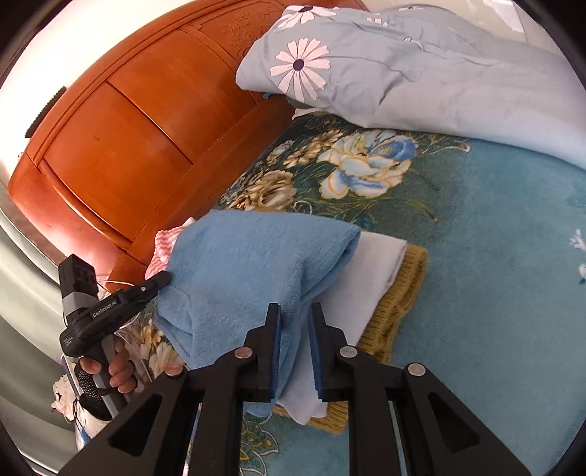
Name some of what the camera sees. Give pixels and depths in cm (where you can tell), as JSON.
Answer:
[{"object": "towel", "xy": [256, 270], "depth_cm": 16.6}, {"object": "light blue floral duvet", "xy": [403, 72]}, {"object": "white folded garment", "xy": [369, 270], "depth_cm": 16.4}, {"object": "mustard knit garment", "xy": [403, 292], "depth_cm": 16.6}]

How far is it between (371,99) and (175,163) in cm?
47.4

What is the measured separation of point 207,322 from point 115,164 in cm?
49.7

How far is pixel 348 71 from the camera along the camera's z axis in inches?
12.83

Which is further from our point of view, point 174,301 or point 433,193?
point 433,193

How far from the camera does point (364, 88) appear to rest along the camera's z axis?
0.331m

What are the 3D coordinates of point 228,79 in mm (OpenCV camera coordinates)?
(-175, -474, 465)

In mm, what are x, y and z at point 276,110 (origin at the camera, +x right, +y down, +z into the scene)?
(-48, -433, 591)

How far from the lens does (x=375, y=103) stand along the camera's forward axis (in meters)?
0.336

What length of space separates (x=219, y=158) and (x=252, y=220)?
0.440 metres

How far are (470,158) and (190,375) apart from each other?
0.386 meters

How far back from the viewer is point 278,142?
1.917 feet

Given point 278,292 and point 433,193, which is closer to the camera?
point 278,292

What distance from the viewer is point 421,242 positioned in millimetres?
222

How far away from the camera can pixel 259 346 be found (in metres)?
0.085

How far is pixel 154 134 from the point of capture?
41.9 cm

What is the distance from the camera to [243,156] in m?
0.592

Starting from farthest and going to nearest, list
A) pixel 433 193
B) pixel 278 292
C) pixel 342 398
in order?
1. pixel 433 193
2. pixel 278 292
3. pixel 342 398
